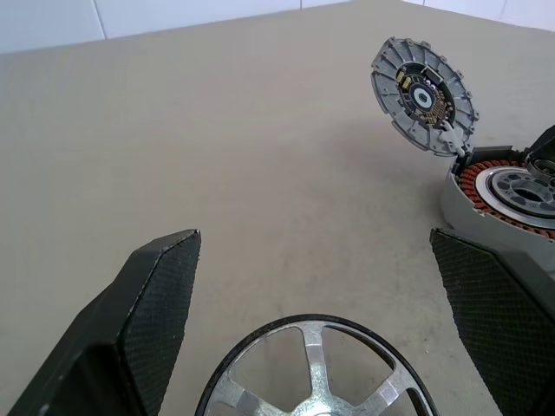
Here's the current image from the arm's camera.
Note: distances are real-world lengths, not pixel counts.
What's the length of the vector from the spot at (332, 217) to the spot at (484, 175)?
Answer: 10.1 centimeters
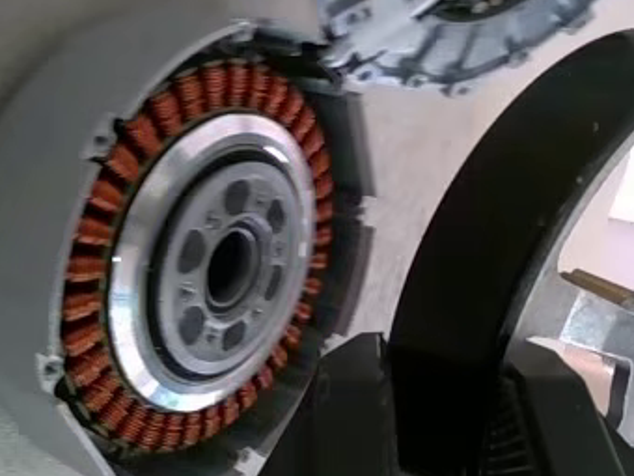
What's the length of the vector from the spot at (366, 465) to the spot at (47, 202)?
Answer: 8.8 centimeters
